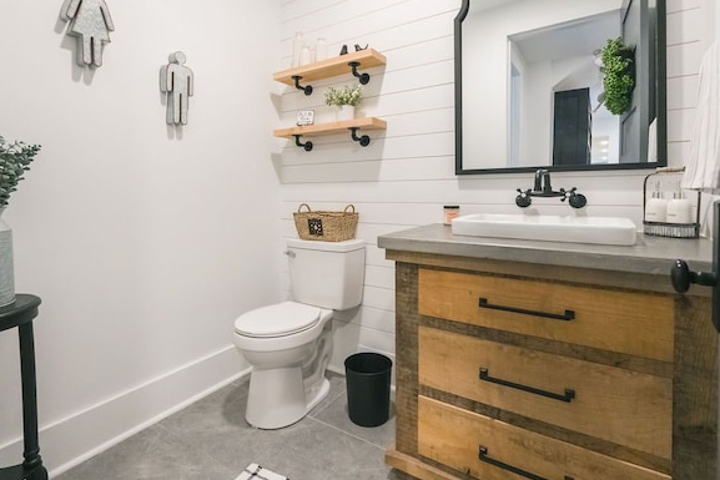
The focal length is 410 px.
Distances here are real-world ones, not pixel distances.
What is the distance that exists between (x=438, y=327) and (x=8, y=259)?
1.40m

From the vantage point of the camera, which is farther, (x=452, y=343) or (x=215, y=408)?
(x=215, y=408)

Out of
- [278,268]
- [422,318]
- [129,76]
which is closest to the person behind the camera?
[422,318]

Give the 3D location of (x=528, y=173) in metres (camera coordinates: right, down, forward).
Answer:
(0.75, -0.30, 1.84)

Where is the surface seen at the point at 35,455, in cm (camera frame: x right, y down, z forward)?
(-105, 70, 129)

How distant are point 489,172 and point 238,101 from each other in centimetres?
146

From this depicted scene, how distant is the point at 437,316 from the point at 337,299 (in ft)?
2.81

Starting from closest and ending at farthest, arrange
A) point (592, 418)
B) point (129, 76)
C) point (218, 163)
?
1. point (592, 418)
2. point (129, 76)
3. point (218, 163)

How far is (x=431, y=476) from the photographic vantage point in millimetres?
1500

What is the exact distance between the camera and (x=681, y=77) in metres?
1.54

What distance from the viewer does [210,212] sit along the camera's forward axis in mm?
2201

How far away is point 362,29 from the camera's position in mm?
2240

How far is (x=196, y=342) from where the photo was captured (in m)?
2.18

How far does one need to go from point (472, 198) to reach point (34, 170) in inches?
72.8

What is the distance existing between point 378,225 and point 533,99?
98 centimetres

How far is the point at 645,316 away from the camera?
1.12 meters

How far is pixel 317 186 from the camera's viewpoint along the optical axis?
98.5 inches

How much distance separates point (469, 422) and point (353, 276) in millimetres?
1025

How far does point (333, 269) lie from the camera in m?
2.20

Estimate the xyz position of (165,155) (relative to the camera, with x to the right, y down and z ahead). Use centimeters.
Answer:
(-96, -42, 195)

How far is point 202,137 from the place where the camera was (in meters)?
2.13

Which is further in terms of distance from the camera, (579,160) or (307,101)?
(307,101)

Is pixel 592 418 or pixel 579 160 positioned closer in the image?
pixel 592 418
